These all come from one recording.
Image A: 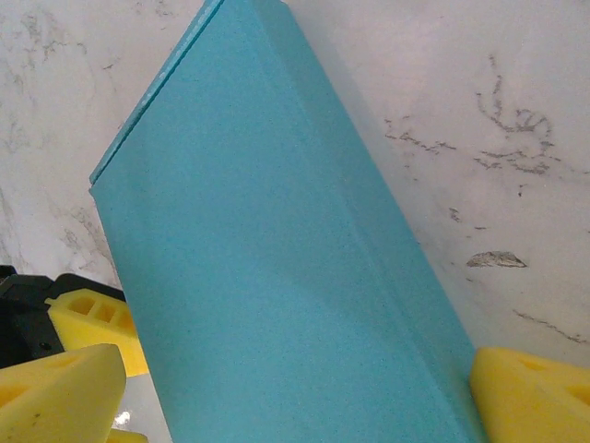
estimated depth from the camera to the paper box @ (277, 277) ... 0.111m
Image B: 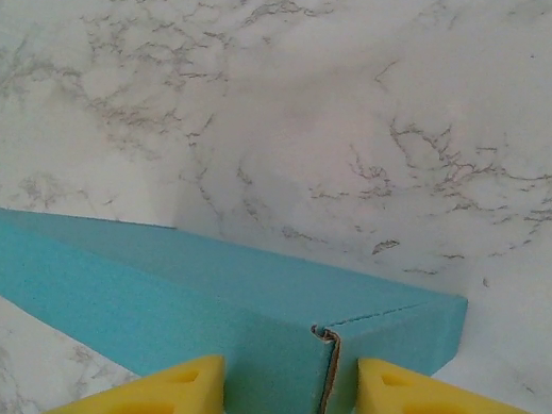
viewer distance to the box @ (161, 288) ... 0.113m
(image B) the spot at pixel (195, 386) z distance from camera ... 0.075m
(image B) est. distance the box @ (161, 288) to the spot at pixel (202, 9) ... 0.246m
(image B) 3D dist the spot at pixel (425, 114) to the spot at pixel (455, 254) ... 0.068m
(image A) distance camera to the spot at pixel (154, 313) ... 0.153m
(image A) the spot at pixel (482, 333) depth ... 0.105m
